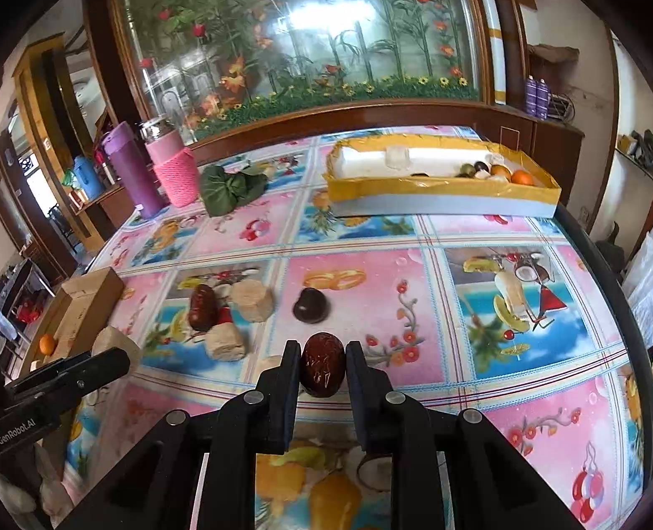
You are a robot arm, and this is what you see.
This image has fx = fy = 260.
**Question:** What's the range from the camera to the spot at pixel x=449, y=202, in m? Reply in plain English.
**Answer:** Along the camera's viewing axis, the spot at pixel x=449, y=202 is 0.246m out.

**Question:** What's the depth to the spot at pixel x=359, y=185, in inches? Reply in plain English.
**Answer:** The spot at pixel x=359, y=185 appears at a camera distance of 9.7in.

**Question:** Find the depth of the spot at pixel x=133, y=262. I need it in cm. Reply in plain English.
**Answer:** The camera sees the spot at pixel x=133, y=262 at a depth of 32.7cm.

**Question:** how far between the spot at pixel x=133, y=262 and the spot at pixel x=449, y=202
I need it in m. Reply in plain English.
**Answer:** The spot at pixel x=449, y=202 lies at a distance from the spot at pixel x=133, y=262 of about 0.451m.

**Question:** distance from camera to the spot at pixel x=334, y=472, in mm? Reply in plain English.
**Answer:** The spot at pixel x=334, y=472 sits 110mm from the camera.

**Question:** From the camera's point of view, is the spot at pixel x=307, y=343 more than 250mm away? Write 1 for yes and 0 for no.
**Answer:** 0

